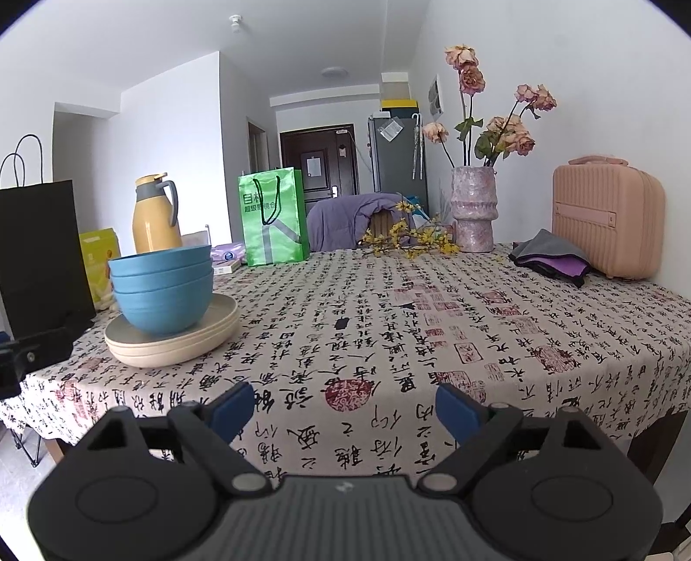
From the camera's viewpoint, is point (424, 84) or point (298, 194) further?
point (424, 84)

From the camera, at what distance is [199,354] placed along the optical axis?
1.133ft

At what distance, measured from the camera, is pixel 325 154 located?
5.044 m

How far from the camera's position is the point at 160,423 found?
7.7cm

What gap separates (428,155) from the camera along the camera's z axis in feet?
10.129

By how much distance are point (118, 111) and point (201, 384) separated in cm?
414.3

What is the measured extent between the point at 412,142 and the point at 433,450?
3439mm

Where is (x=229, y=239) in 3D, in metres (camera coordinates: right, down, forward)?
(-1.164, -0.422, 3.107)

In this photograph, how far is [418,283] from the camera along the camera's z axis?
0.582 m

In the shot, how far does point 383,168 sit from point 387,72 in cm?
151.5

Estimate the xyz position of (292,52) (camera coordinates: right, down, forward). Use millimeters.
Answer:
(-594, -2615, 2995)

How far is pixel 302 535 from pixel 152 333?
1.340ft

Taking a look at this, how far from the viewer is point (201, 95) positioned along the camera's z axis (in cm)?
273.0

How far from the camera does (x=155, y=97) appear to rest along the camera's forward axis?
2728 millimetres

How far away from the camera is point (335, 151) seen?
16.478 ft

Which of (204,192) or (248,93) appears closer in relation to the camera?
(204,192)

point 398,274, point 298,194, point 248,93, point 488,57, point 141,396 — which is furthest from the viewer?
point 248,93

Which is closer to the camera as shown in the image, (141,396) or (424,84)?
(141,396)

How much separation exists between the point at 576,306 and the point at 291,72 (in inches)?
170.46

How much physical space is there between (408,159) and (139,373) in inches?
134.13

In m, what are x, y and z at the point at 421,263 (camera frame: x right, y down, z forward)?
(0.181, -0.043, 0.764)

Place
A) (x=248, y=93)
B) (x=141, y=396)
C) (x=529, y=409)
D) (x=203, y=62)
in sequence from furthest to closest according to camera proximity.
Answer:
(x=248, y=93) → (x=203, y=62) → (x=141, y=396) → (x=529, y=409)

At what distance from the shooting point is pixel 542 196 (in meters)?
1.004
